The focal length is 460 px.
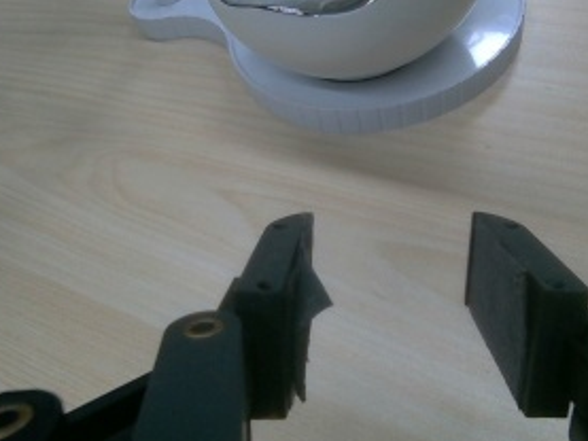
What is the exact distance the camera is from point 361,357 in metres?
0.166

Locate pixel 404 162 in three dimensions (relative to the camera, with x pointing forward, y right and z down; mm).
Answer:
(209, 51, -27)

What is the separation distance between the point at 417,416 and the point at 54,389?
14.2 centimetres

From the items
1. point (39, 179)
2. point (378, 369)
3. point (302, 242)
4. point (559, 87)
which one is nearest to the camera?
point (302, 242)

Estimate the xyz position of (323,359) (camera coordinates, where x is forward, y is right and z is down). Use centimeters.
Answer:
(17.0, 1.1, 5.1)

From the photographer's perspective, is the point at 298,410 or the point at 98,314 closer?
the point at 298,410

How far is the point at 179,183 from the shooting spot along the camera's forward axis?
0.785 feet

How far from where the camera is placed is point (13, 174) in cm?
27.6

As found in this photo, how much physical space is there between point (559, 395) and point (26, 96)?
0.344 m

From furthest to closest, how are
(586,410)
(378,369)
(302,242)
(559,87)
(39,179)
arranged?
(39,179) > (559,87) > (378,369) > (302,242) > (586,410)

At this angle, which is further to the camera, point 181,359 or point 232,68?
point 232,68

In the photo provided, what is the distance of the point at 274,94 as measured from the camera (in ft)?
0.779

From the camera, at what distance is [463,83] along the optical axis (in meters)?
0.211

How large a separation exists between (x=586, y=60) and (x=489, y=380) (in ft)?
0.557

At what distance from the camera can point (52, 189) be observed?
26.1 centimetres

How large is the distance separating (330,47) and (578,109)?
0.391 ft

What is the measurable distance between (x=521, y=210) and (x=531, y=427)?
83 mm

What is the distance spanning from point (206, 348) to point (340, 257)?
5.02 inches

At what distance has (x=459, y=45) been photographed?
221mm

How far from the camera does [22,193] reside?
0.266m

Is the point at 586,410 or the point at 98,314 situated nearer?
the point at 586,410

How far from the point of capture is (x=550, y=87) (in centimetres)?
21.0

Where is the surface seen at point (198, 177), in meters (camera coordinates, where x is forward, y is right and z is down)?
(0.238, -0.047, -0.022)
